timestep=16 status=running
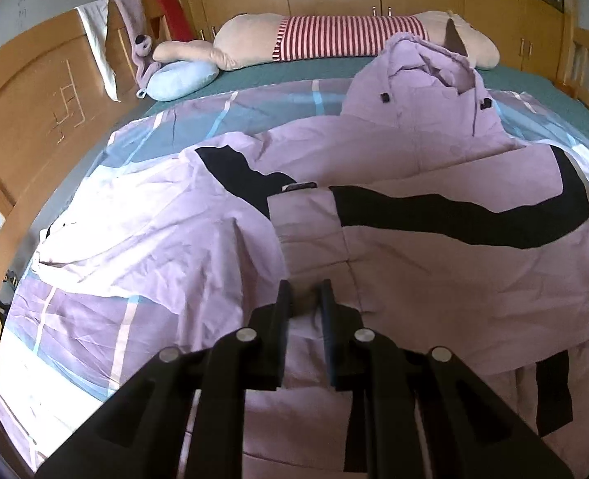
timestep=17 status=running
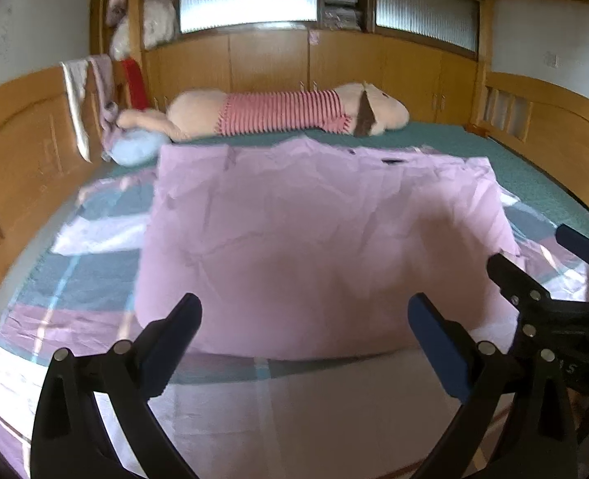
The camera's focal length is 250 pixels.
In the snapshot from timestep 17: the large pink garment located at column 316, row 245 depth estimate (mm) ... 244
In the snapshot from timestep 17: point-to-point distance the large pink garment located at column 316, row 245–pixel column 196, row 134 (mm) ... 888
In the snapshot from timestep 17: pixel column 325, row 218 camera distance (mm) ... 259
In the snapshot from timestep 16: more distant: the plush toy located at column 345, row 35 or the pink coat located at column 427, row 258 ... plush toy
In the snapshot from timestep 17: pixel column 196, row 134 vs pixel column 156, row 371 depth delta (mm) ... 837
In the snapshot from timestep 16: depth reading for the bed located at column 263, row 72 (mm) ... 640
